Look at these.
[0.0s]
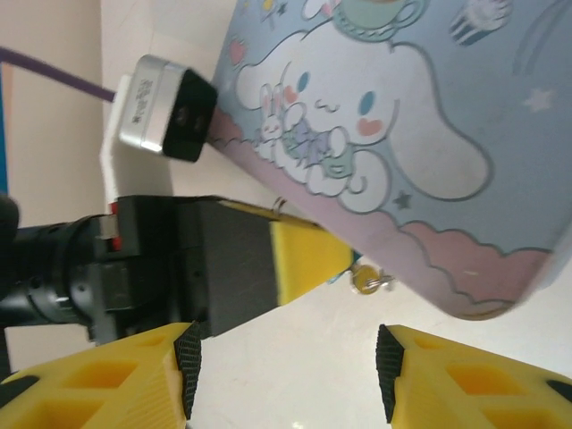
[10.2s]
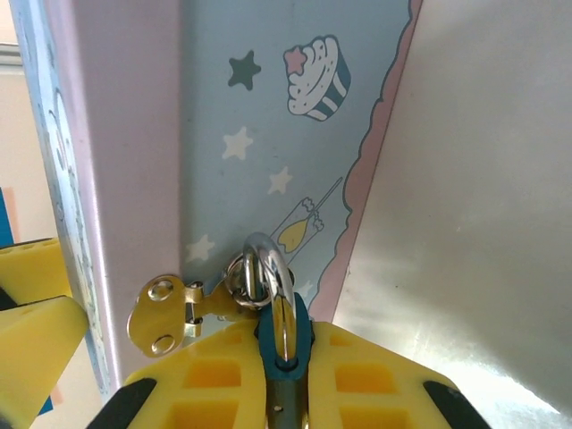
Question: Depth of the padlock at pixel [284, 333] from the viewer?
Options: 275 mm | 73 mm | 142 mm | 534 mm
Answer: 73 mm

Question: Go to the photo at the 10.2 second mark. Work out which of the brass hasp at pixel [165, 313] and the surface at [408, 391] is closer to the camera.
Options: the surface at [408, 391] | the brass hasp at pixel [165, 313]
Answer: the surface at [408, 391]

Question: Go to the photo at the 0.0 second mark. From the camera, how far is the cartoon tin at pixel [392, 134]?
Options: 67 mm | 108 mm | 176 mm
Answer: 108 mm

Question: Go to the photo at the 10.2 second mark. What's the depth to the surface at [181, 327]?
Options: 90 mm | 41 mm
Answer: 90 mm

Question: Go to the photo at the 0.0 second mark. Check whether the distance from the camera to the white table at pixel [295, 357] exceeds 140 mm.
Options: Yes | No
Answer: Yes

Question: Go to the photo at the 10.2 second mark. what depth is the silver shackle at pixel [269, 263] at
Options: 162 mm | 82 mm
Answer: 82 mm

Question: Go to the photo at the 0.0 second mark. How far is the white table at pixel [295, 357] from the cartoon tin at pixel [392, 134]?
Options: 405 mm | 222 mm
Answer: 222 mm

